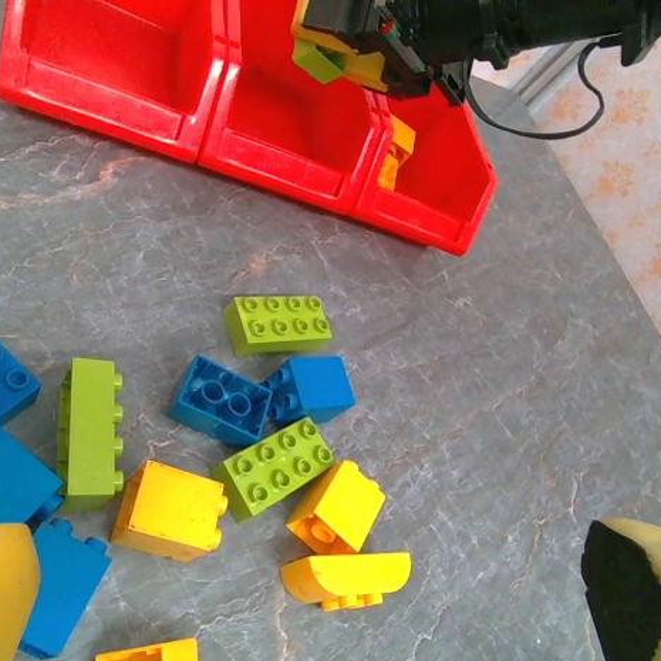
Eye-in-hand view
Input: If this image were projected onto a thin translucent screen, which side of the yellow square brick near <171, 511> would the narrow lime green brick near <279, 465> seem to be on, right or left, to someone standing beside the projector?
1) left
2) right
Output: 2)
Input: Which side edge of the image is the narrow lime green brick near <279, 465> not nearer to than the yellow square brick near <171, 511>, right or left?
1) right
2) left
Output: 2)
